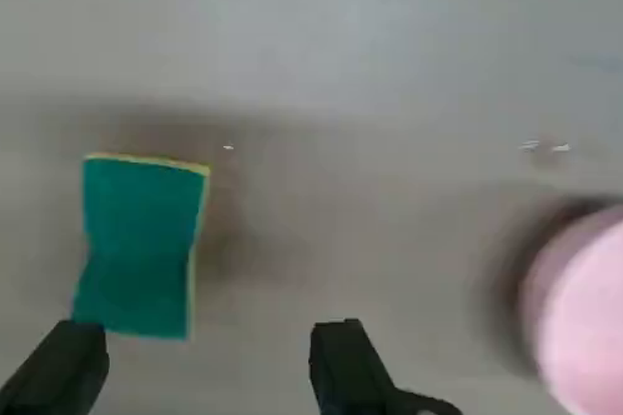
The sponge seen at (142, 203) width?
6.0 cm.
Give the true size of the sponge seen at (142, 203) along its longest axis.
10.2 cm.
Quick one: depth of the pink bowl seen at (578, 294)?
28.7 cm.
